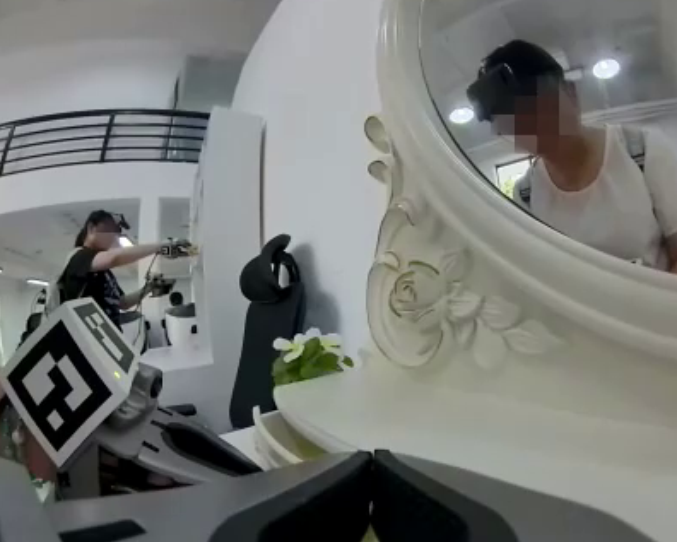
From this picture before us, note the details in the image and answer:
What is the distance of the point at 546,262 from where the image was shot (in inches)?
5.73

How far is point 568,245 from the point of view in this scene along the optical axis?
13.5cm

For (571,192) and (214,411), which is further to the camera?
(214,411)

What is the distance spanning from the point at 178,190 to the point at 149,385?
3441mm

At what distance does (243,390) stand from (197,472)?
0.694m

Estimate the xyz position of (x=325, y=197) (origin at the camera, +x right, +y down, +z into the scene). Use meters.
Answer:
(-0.033, -0.182, 0.648)

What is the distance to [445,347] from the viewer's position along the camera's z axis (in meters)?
0.225

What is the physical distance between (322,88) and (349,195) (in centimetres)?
42.4

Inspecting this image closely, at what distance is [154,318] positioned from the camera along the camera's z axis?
254.3 centimetres

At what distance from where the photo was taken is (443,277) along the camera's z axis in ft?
0.757

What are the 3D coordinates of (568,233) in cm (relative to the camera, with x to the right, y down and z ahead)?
(17.6, -3.8, 15.7)

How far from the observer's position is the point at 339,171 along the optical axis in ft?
1.950

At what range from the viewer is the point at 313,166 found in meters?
0.719

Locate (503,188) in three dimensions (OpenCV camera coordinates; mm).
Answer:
(142, -79, 201)

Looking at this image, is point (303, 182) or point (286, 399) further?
point (303, 182)

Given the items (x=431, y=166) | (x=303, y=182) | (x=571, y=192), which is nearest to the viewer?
(x=571, y=192)

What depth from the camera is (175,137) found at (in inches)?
125.01

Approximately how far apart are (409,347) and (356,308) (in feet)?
0.836

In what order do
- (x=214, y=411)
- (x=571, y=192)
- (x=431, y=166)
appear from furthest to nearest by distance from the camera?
(x=214, y=411) → (x=431, y=166) → (x=571, y=192)

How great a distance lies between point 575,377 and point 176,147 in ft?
13.799

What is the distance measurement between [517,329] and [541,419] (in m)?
0.074

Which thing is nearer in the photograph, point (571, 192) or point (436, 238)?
point (571, 192)

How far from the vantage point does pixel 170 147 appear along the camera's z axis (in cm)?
312.8
